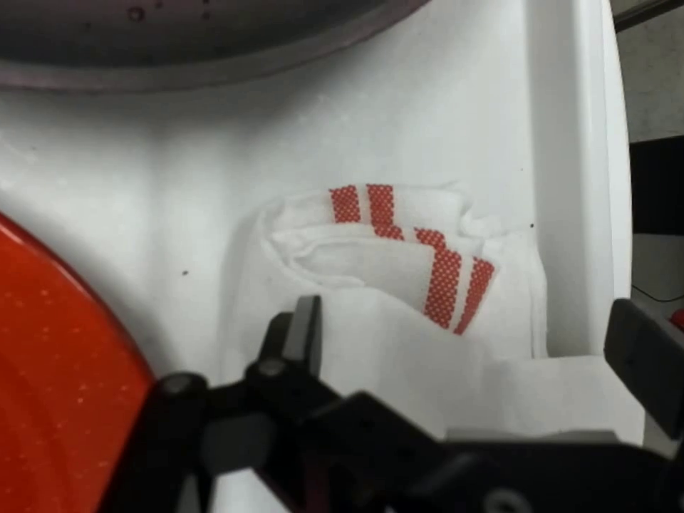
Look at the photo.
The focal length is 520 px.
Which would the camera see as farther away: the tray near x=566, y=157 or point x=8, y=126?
The tray near x=566, y=157.
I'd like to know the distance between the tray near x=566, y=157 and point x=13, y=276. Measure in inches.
8.2 inches.
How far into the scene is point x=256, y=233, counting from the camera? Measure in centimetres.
19.3 centimetres.
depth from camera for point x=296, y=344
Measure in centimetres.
13.1 centimetres.
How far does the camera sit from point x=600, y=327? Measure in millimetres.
217 millimetres.
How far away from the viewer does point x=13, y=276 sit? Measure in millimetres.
162 millimetres.
